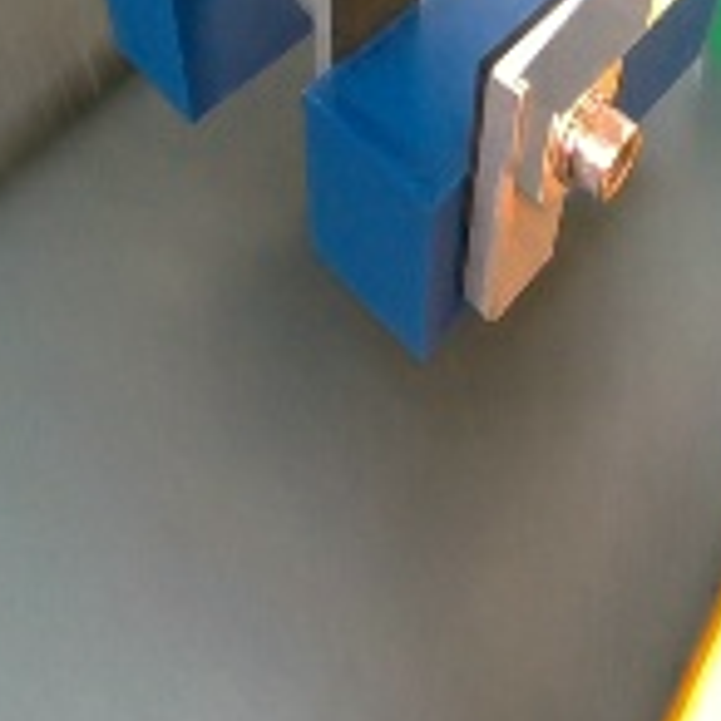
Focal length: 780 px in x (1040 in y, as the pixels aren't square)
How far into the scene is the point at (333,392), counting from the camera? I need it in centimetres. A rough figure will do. Approximately 18 cm.
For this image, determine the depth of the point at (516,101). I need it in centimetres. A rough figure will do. 12 cm or so.
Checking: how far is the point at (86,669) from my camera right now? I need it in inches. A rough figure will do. I'd estimate 6 in.
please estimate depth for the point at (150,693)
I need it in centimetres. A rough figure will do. Roughly 15 cm.
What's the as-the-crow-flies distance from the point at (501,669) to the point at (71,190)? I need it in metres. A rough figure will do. My estimate is 0.15 m.
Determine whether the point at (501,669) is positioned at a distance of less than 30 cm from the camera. Yes.
